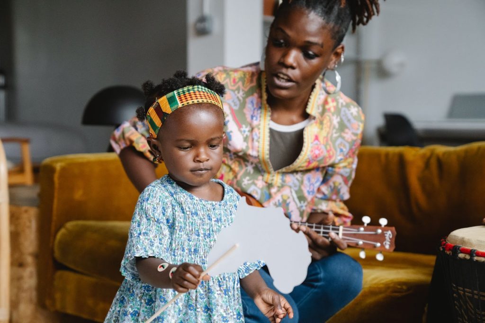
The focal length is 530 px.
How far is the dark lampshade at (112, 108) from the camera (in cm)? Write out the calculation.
Edge pixels: (86, 104), (143, 104)
Actual size ≈ 32.9 cm
Size in pixels = 143 − 86 = 57 px
Distance from the camera = focal length × actual size ÷ size in pixels = 530 × 32.9 ÷ 57 = 305.9 cm
